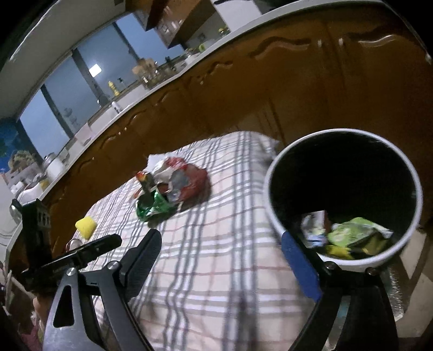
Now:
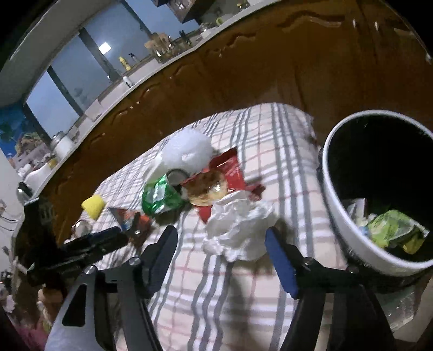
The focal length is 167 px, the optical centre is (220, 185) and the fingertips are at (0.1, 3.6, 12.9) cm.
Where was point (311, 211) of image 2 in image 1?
[256, 222]
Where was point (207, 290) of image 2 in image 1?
[177, 287]
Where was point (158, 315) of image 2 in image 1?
[140, 311]
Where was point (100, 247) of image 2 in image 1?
[95, 247]
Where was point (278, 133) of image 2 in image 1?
[238, 161]
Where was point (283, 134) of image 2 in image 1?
[242, 161]
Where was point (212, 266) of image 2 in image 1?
[182, 268]
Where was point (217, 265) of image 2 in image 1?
[186, 267]
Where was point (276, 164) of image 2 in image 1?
[232, 187]
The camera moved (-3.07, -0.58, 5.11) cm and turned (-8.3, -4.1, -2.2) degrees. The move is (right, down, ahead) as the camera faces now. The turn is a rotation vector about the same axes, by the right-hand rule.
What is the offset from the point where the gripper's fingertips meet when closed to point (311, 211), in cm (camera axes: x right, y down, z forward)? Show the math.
Same point in image 1: (256, 222)
Lens distortion: too large to triangulate
Depth by eye ≈ 13.6 cm
Right of the camera ≈ 8.4 cm
Down from the camera ≈ 2.4 cm
From the fingertips = (right, down, depth) − fingertips = (8.4, 2.4, 13.6) − (0.1, 3.6, 12.9) = (8.3, -1.2, 0.7) cm
Between the fingers? no
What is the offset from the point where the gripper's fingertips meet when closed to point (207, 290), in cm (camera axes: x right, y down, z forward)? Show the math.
Same point in image 1: (177, 287)
Lens distortion: too large to triangulate
Depth by eye ≈ 13.6 cm
Right of the camera ≈ -1.2 cm
Down from the camera ≈ 10.0 cm
From the fingertips = (right, down, depth) − fingertips = (-1.2, 10.0, 13.6) − (0.1, 3.6, 12.9) = (-1.3, 6.4, 0.7) cm
Between the fingers? no
